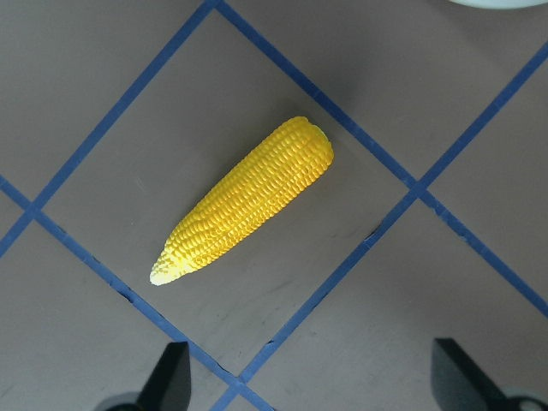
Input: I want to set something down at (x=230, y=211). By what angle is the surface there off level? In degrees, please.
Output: 3
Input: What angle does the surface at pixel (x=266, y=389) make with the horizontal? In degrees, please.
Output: 0
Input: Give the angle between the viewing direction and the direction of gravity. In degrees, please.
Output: 5
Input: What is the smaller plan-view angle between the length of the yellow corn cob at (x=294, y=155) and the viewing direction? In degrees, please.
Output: 46
